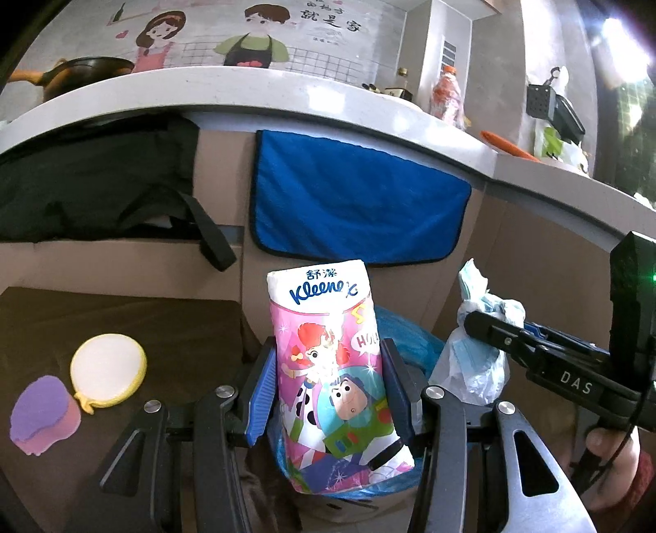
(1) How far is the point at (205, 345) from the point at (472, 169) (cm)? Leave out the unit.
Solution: 49
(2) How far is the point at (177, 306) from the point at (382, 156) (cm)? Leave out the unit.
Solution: 37
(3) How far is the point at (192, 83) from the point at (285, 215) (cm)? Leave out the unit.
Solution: 22
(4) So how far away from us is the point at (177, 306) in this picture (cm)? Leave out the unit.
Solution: 33
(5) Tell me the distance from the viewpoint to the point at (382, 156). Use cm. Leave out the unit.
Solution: 32
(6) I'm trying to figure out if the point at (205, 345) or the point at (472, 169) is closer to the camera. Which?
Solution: point at (205, 345)
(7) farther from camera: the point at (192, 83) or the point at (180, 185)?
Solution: point at (180, 185)
